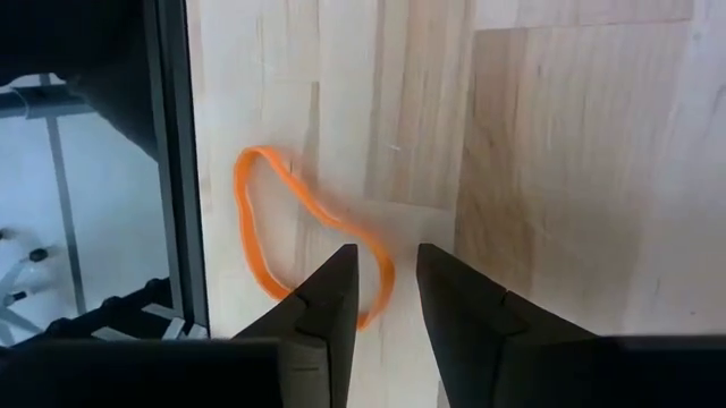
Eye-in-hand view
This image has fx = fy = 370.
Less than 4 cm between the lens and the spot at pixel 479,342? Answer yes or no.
No
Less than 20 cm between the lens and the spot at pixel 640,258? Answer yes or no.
Yes
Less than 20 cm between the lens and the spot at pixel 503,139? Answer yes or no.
Yes
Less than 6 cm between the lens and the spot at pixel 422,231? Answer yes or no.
No
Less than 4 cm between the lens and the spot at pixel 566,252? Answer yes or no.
No
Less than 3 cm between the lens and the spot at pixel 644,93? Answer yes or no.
No
